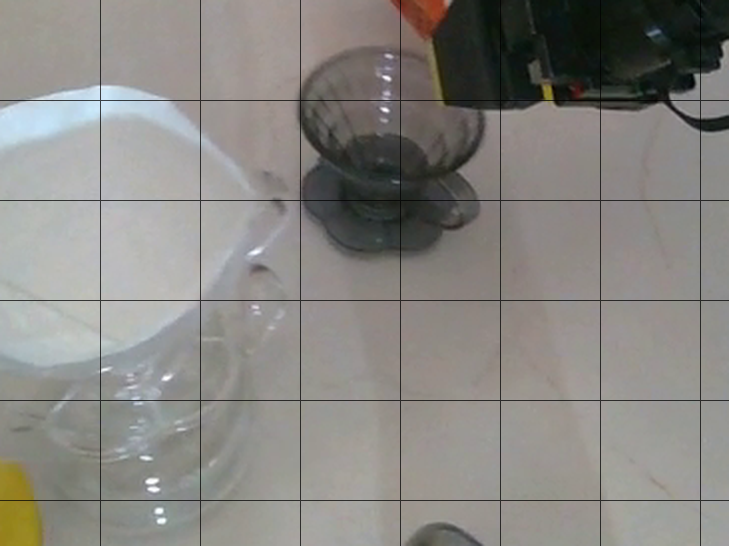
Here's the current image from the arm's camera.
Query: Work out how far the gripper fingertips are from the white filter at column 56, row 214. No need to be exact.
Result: About 0.20 m
